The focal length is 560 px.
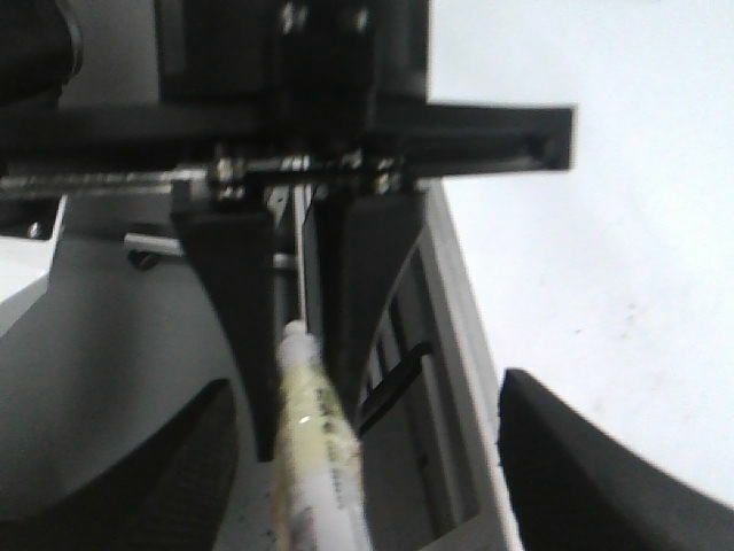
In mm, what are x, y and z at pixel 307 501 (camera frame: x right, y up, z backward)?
(-13, -49, -116)

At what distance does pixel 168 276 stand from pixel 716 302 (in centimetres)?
120.2

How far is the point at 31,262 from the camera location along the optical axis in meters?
0.39

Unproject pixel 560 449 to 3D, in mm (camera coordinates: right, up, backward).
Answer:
(28, -28, -85)

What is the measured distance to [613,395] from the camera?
0.31 meters

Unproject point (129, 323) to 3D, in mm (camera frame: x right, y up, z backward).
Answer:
(-521, -127, -1213)

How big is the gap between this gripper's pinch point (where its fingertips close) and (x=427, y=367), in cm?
38.1

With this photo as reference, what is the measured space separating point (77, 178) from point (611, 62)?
1.364 ft

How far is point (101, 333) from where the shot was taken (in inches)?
46.29

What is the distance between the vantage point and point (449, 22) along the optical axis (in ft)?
1.78

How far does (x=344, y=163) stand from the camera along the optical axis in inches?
5.50

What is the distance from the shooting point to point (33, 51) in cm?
32.4

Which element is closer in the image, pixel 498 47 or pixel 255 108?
pixel 255 108

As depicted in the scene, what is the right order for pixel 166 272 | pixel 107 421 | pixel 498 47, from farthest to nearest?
1. pixel 166 272
2. pixel 107 421
3. pixel 498 47

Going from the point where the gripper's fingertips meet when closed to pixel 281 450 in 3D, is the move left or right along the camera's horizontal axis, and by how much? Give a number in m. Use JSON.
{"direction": "left", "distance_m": 0.022}

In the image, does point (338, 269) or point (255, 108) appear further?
point (338, 269)

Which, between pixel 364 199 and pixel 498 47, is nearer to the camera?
pixel 364 199

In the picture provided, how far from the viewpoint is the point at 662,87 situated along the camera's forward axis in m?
0.40

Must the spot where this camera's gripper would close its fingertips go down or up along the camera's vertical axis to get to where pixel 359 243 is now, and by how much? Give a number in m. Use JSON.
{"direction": "up", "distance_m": 0.037}

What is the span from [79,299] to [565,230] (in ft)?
3.68

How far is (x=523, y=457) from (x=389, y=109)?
7.8cm

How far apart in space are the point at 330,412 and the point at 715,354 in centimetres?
25.9

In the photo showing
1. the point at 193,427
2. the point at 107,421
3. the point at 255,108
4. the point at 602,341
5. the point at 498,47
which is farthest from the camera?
the point at 107,421

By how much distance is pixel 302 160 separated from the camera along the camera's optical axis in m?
0.14

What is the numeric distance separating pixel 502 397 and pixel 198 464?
58 millimetres

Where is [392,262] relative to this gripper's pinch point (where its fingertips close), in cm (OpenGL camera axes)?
(0.5, 3.2, -2.7)

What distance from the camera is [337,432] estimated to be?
0.13 m
